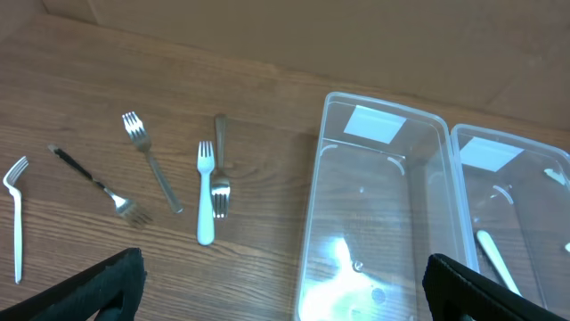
| the white plastic fork at (207, 163) lateral side vs the fingertips | Left |
| the metal fork at (139, 136) left/right from fingers | Left 22.8 cm |
| the metal fork at (139, 136) ahead of fingertips along the gripper's axis | 34.7 cm |
